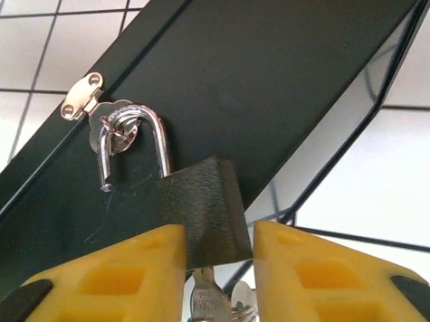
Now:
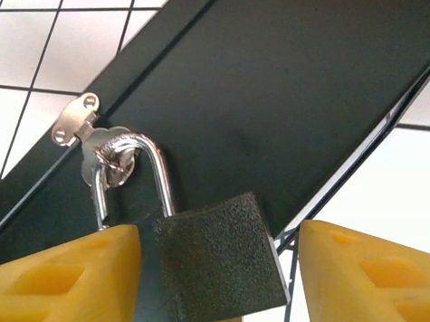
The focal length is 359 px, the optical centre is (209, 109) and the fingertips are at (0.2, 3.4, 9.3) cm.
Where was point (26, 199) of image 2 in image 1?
[41, 168]
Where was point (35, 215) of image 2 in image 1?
[48, 183]
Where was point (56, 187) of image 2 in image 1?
[67, 156]
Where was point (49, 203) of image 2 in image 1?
[60, 171]
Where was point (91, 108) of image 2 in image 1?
[96, 85]
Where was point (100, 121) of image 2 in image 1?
[104, 97]
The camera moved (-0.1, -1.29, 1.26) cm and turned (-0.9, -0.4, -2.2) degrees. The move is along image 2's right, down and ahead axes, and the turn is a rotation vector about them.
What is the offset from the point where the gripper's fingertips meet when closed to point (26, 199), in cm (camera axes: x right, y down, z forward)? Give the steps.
In image 1: (41, 168)
Lens distortion: small
With the camera's turn undone = (41, 168) rotated by (0.9, 0.4, 2.2) degrees = (42, 156)
Disparity in y = 156 - 199 = -43 px
Pixels from centre = 156 - 109 = 47 px
Depth = (focal length * move down - pixels from centre * move ahead) / disparity = (359 * (-1.29) - 47 * 1.26) / (-43) = (-463.11 - 59.22) / (-43) = -522.33 / (-43) = 12.1 cm
Right of the camera = (x - centre x) * depth / focal length = (26 - 209) * 12.1 / 359 = -6.2 cm
Down from the camera = (y - centre y) * depth / focal length = (199 - 109) * 12.1 / 359 = 3.0 cm
From the fingertips = (right, down, depth) - fingertips = (-6.2, 3.0, 12.1) - (0.2, 3.4, 9.3) = (-6.4, -0.4, 2.8) cm
If I closed now, would that point be between the fingertips? no
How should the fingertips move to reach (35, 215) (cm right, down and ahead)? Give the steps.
In image 1: (48, 183)
Lens distortion: small
With the camera's turn undone = (48, 183) rotated by (0.9, 0.4, 2.2) degrees = (49, 171)
Disparity in y = 171 - 215 = -44 px
Pixels from centre = 171 - 109 = 62 px
Depth = (focal length * move down - pixels from centre * move ahead) / disparity = (359 * (-1.29) - 62 * 1.26) / (-44) = (-463.11 - 78.12) / (-44) = -541.23 / (-44) = 12.3 cm
Right of the camera = (x - centre x) * depth / focal length = (35 - 209) * 12.3 / 359 = -6.0 cm
Down from the camera = (y - centre y) * depth / focal length = (215 - 109) * 12.3 / 359 = 3.6 cm
From the fingertips = (right, down, depth) - fingertips = (-6.0, 3.6, 12.3) - (0.2, 3.4, 9.3) = (-6.2, 0.2, 3.0) cm
If I closed now, would that point be between the fingertips? no
